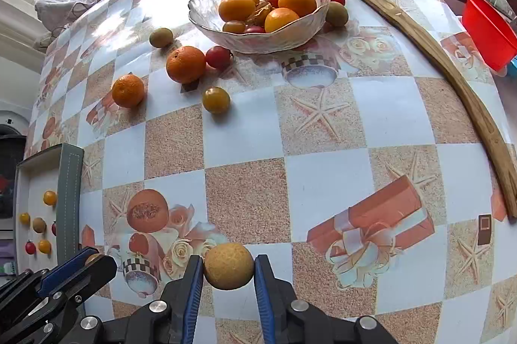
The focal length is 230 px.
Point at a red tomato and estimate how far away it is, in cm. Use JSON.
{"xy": [219, 57], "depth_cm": 17.4}
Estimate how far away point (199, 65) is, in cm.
17.7
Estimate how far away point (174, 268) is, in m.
0.195
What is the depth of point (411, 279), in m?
0.125
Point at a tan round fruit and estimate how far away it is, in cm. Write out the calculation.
Location: (229, 262)
Opposite edges: (204, 266), (253, 266)
Apparent size = 253 - 204 = 49 px
Real size ≈ 2.5 cm
Depth = focal length × real size / apparent size = 230 × 2.5 / 49 = 11.7 cm
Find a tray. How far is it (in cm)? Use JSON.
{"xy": [64, 179], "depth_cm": 22.6}
